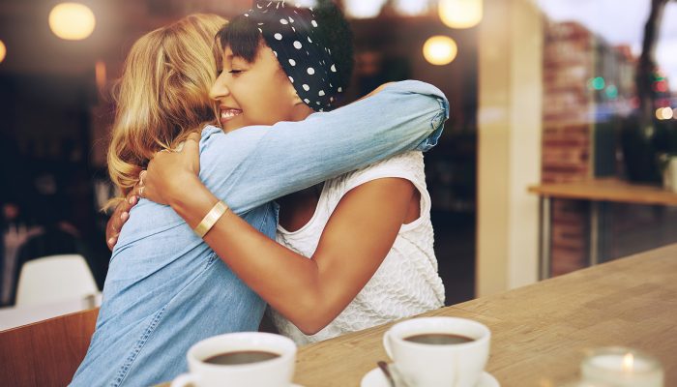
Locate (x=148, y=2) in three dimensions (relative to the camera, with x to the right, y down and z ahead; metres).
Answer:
(-1.51, -1.51, 4.75)

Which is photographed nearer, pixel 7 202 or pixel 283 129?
pixel 283 129

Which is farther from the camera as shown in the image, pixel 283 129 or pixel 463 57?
pixel 463 57

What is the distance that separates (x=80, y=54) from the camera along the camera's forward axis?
6.27 m

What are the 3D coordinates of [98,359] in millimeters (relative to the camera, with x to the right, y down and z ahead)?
(-435, 300, 1087)

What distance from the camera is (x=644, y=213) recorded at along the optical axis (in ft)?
11.2

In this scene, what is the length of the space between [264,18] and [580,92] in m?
2.87

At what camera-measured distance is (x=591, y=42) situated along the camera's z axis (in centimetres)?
366

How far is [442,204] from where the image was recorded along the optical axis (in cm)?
405

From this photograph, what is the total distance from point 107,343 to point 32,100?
6715 millimetres

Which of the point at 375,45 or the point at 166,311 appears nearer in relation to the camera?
the point at 166,311

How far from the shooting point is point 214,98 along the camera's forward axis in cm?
128

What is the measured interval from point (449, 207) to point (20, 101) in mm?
5346

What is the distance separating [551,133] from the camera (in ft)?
12.0

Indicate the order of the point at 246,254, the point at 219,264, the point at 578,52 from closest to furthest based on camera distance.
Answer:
the point at 246,254, the point at 219,264, the point at 578,52

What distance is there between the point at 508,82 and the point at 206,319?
297 centimetres

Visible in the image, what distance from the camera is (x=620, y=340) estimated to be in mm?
949

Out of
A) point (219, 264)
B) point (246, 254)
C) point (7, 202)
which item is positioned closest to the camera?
point (246, 254)

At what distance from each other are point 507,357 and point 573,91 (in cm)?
311

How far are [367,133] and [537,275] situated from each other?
298cm

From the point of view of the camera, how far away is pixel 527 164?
368 cm

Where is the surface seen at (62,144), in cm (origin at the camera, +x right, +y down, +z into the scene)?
(-279, -49, 607)

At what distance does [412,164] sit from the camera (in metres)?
1.15
